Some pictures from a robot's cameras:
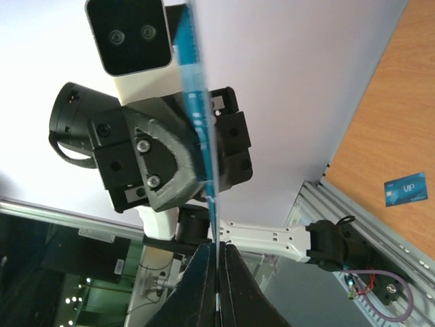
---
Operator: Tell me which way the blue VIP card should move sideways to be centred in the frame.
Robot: left
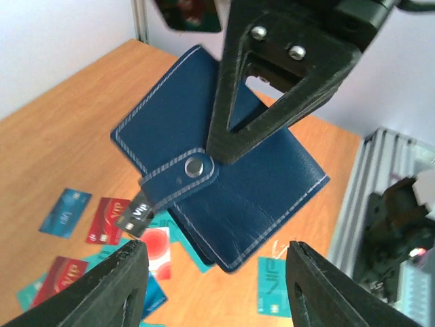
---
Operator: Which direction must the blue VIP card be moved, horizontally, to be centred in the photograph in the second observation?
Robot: right
